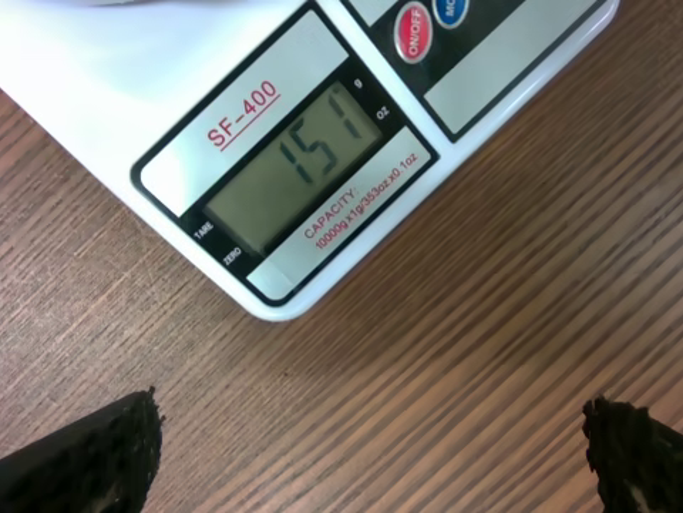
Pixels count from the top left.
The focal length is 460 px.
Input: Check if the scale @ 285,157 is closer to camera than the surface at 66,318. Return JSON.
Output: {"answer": true}
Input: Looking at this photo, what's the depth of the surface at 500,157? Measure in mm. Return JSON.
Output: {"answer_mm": 154}
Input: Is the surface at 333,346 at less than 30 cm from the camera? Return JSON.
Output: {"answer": true}
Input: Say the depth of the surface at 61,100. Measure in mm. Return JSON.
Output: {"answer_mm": 122}
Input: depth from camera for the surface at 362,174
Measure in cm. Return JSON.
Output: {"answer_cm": 13.5}
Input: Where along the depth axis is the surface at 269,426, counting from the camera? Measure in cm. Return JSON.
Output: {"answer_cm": 16.6}
